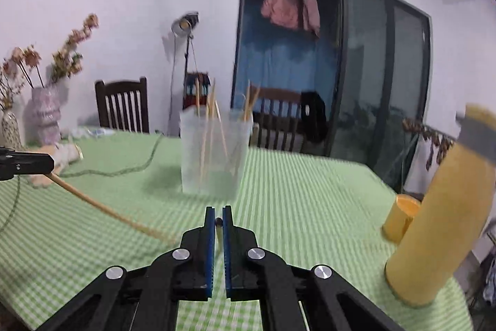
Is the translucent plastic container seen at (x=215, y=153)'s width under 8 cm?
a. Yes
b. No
b
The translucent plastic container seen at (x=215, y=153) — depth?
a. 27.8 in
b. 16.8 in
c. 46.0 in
b
